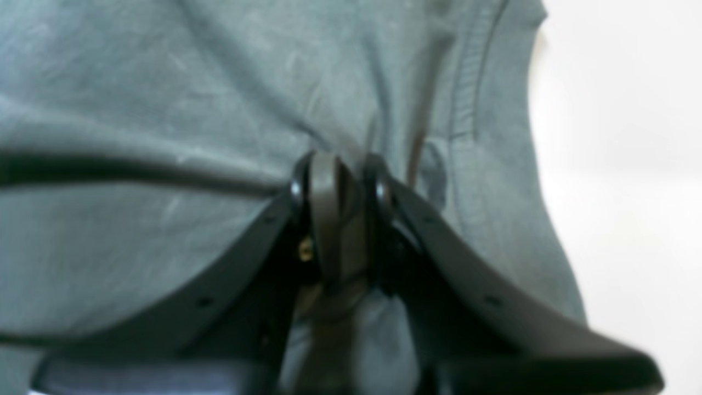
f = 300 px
The depth of point (154,215) is eleven centimetres.
Straight-line distance, point (113,75) to the t-shirt at (165,82): two centimetres.
The Euclidean distance from point (340,103) to point (223,63) measures five centimetres.
The estimated depth of point (230,269) from the camera is seven centimetres.
Relative to the camera, the t-shirt at (165,82) sits at a depth of twelve centimetres.
Going straight from point (285,135) to point (230,269) covers seven centimetres.
